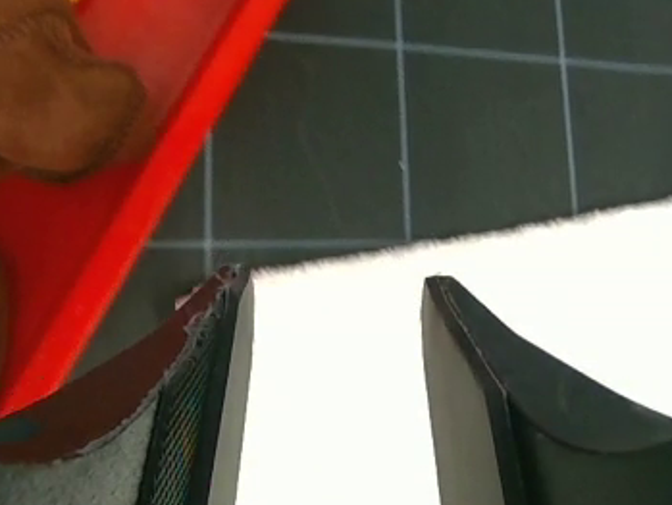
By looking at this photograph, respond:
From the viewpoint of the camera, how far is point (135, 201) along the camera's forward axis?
0.924 ft

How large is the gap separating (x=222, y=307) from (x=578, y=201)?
1.137 feet

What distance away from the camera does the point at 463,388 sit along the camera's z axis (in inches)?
4.00

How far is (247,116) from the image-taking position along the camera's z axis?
0.38 meters

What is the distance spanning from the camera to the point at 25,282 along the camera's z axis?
33.9 cm

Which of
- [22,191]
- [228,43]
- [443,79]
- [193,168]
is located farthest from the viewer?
[443,79]

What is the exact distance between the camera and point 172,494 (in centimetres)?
8.4

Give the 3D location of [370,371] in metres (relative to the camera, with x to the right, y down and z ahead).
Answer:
(0.017, 0.059, 0.383)

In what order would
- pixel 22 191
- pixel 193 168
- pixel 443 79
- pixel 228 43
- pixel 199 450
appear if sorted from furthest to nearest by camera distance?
1. pixel 443 79
2. pixel 193 168
3. pixel 22 191
4. pixel 228 43
5. pixel 199 450

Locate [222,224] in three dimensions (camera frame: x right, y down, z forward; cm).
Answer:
(-5.5, -1.4, 36.9)

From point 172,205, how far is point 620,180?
0.847 feet

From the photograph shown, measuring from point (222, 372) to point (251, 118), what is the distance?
280mm

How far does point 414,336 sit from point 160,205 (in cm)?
16.2

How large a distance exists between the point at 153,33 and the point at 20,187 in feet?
0.32

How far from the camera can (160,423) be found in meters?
0.08

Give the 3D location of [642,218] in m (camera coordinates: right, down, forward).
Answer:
(0.181, -0.020, 0.440)

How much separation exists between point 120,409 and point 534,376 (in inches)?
1.88

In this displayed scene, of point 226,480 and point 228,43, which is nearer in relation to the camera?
point 226,480

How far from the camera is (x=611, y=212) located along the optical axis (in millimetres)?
435

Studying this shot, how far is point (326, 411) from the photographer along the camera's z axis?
1.228ft

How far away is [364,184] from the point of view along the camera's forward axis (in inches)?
15.45

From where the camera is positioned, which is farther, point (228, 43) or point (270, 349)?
point (270, 349)
